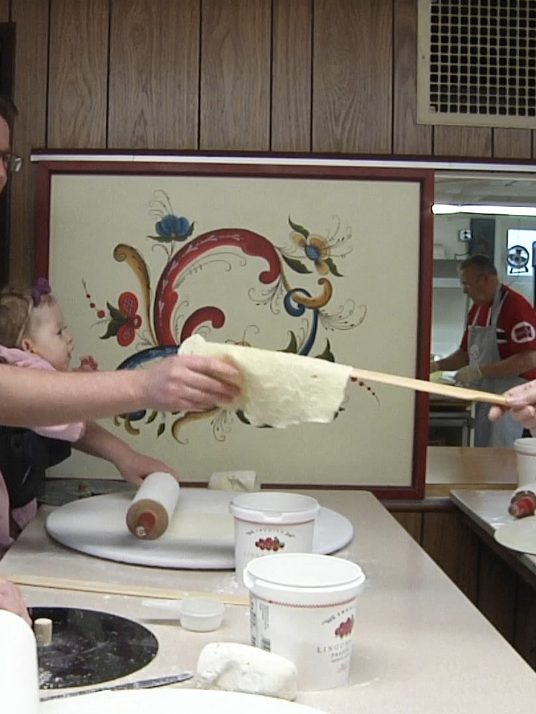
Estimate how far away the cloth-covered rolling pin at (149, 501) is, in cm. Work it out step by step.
Opposite edges: (165, 472), (140, 539)
Physical size ≈ 14.5 cm
Apparent size = sqrt((165 - 140)^2 + (539 - 472)^2) = 72 px
Focal length ≈ 960 px
Distance = focal length * physical size / apparent size = 960 * 14.5 / 72 = 193.3 cm
